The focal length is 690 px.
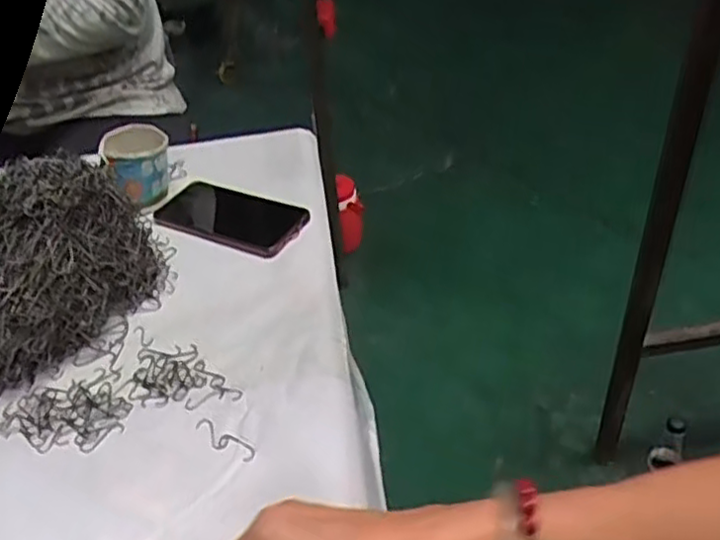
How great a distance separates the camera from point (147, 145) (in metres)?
0.775

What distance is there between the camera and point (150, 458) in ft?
1.747

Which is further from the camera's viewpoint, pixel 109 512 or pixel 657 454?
pixel 657 454

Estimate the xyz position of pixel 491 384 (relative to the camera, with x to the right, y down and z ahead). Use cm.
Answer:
(30.4, 26.5, 160.2)

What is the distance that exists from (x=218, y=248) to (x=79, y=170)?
0.166 m

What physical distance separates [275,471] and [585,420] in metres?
1.499

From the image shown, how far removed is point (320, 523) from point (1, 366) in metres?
0.361

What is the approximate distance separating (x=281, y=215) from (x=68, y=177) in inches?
9.04

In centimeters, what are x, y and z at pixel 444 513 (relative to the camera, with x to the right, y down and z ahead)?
(4.3, 12.4, 35.1)

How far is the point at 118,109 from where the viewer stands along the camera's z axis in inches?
41.84

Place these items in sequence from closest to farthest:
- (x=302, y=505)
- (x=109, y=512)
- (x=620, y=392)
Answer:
(x=302, y=505), (x=109, y=512), (x=620, y=392)

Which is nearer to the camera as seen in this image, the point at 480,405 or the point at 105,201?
the point at 105,201

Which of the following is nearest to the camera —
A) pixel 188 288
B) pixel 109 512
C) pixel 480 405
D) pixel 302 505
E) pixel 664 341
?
pixel 302 505

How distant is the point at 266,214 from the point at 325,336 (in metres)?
0.208

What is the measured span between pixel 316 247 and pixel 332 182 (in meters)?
1.018

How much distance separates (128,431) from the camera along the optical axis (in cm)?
55.3

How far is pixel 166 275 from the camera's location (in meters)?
0.696

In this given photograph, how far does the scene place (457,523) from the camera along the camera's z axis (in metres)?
0.344

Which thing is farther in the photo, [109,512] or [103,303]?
[103,303]

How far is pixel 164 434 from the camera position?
0.549 m

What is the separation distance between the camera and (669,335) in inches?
47.57

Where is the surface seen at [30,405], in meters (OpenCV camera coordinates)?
(-0.277, 0.113, 0.581)

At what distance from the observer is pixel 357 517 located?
1.163 feet
